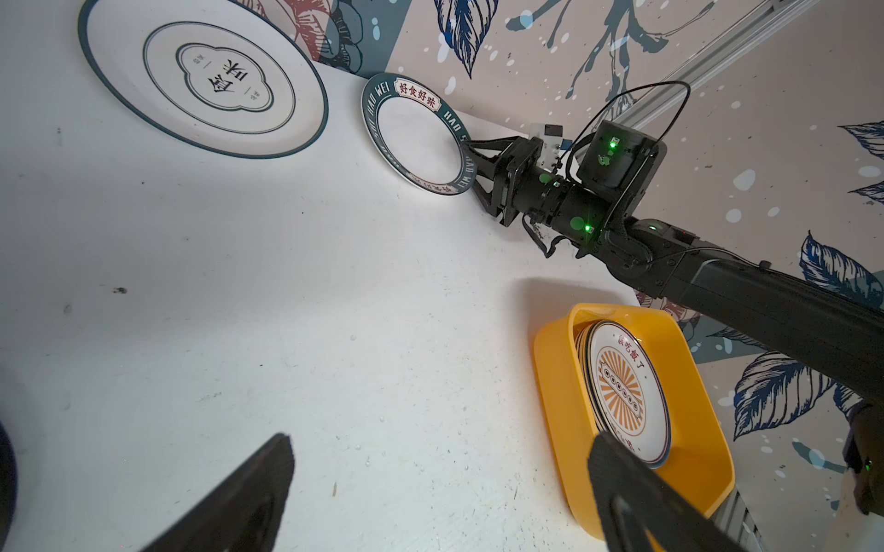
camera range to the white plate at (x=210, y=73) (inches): 11
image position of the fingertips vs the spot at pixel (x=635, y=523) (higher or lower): higher
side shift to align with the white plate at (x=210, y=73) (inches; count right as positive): -8
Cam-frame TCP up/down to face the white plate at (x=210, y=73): up
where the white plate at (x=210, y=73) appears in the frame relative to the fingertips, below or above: above
